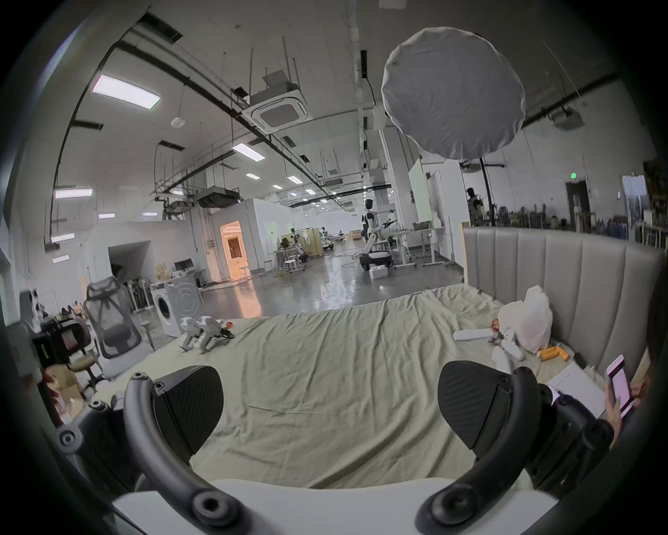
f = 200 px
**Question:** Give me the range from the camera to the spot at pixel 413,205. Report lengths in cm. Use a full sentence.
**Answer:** In this image, the depth of the spot at pixel 413,205 is roughly 534.4cm.

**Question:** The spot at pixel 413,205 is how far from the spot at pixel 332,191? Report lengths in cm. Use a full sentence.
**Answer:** A string stretched from the spot at pixel 332,191 to the spot at pixel 413,205 would measure 345.5cm.

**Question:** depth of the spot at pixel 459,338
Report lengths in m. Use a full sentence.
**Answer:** The distance between the lens and the spot at pixel 459,338 is 0.595m.

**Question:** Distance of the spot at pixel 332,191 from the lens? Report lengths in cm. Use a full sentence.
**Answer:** From where the picture was taken, the spot at pixel 332,191 is about 750.3cm away.

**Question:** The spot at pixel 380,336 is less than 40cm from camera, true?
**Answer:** nope

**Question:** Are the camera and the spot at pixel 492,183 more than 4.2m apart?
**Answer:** yep

